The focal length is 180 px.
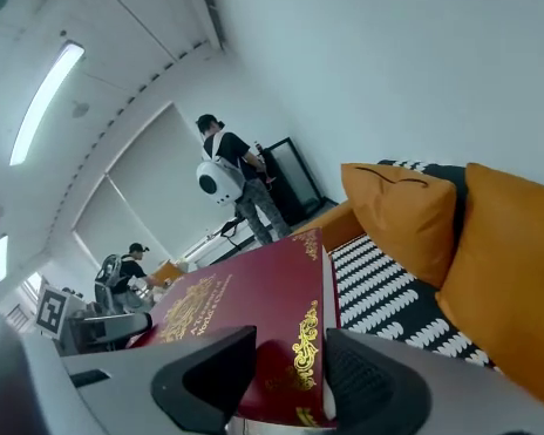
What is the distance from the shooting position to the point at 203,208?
285.8 centimetres

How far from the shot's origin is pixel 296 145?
2227mm

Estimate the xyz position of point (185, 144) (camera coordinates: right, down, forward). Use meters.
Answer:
(-1.322, -1.128, 2.577)

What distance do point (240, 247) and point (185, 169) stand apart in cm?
152.4

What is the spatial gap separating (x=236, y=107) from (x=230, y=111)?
4.05 inches

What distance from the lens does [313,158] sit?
190.5cm

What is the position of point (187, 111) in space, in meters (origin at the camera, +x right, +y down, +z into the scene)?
(-1.250, -1.553, 2.357)

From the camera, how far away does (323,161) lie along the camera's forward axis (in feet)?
5.397

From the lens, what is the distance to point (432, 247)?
314 millimetres

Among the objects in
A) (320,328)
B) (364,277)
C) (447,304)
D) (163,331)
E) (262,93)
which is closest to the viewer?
(320,328)

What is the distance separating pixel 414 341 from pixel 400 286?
0.640 ft

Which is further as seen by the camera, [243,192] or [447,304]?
[243,192]

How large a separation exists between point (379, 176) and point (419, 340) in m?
0.505

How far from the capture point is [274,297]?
0.378ft

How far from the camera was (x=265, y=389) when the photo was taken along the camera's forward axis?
0.071 meters

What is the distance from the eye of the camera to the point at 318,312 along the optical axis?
9.5 cm

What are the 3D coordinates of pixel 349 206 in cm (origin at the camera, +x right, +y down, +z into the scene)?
(38.6, -6.0, 83.1)

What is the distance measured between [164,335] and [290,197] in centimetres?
224.0

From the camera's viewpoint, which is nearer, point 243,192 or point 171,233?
point 243,192

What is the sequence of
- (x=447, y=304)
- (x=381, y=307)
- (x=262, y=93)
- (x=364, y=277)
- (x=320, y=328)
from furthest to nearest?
(x=262, y=93)
(x=364, y=277)
(x=381, y=307)
(x=447, y=304)
(x=320, y=328)

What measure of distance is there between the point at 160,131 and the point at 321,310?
330.2 cm

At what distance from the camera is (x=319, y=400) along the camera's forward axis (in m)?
0.055
